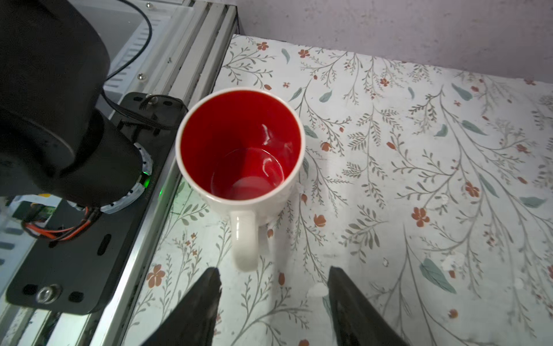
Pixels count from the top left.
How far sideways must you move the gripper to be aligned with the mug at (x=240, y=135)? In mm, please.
Around 30 mm to the left.
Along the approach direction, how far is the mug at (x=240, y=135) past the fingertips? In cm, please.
The mug at (x=240, y=135): 11.6 cm.
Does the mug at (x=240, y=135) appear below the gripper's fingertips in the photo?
No.
